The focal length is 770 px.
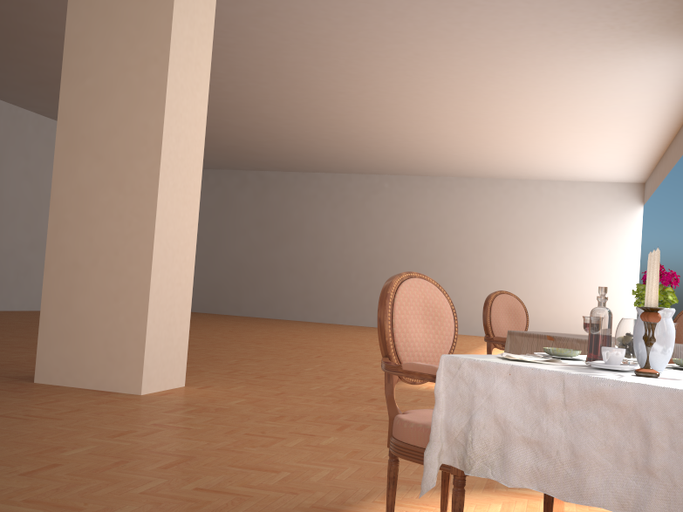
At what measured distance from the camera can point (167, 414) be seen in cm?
482

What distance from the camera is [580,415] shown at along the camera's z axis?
1.84m

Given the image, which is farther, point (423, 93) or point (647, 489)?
point (423, 93)

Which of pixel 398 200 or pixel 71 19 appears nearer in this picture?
pixel 71 19

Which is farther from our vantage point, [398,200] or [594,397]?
[398,200]

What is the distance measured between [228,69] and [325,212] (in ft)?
30.8

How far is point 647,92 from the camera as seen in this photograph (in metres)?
10.9

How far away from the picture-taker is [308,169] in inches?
804

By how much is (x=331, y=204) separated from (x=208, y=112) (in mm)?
6693

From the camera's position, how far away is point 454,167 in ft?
60.0

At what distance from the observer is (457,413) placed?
6.99 feet

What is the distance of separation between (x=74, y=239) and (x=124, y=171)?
2.08 ft

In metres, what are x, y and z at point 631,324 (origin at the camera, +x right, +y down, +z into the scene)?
(0.83, 0.20, 2.19)

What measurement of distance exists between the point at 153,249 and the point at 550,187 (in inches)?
594

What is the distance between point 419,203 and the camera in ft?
65.6

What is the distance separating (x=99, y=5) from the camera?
5.85 meters

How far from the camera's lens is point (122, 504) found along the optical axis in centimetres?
285

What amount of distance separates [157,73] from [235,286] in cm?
1582

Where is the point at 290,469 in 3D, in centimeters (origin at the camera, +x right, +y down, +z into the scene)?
(-24, 99, 357)

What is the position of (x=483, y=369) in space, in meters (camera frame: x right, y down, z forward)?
(0.38, 0.31, 2.08)

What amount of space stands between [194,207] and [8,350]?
318 centimetres

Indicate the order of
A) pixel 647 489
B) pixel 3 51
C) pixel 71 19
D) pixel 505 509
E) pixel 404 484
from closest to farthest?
pixel 647 489
pixel 505 509
pixel 404 484
pixel 71 19
pixel 3 51

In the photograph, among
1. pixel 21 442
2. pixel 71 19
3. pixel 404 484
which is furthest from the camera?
pixel 71 19
